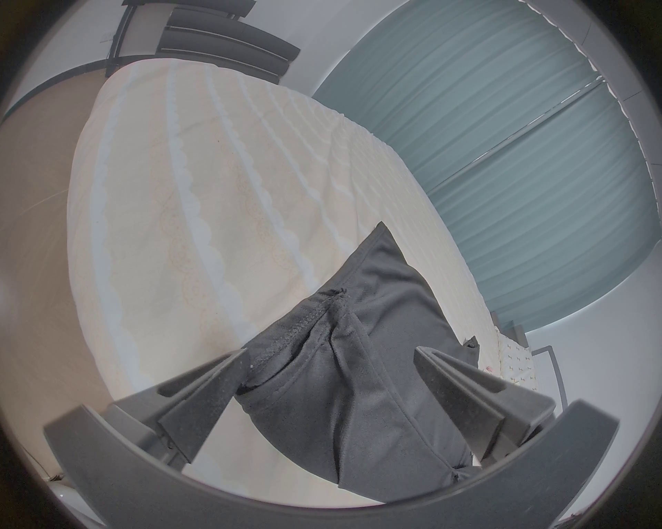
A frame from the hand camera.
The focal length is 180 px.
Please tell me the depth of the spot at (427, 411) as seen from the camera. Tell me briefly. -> Estimated at 0.192 m.
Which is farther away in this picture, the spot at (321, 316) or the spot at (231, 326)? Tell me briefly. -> the spot at (321, 316)
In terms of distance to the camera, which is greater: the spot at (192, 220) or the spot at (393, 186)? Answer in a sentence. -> That's the spot at (393, 186).
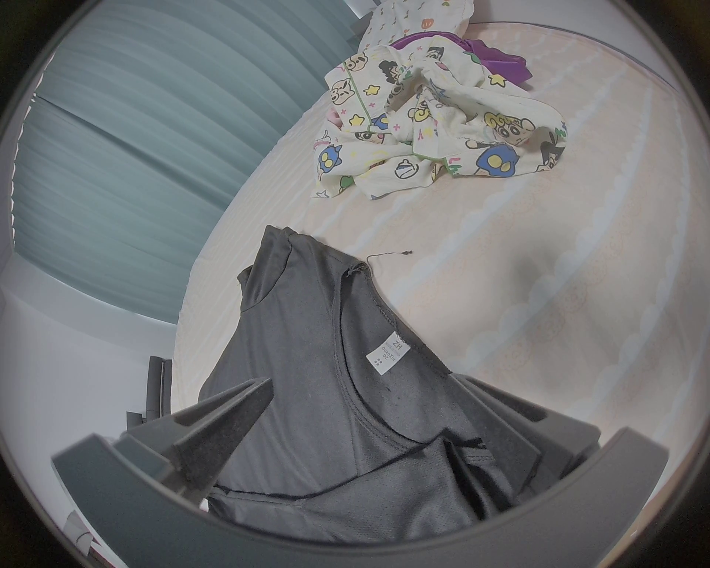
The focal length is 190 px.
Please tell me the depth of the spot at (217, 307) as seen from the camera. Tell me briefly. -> Estimated at 0.443 m.
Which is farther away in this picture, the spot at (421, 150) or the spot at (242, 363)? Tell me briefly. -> the spot at (242, 363)
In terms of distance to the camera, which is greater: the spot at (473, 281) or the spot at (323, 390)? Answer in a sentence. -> That's the spot at (323, 390).
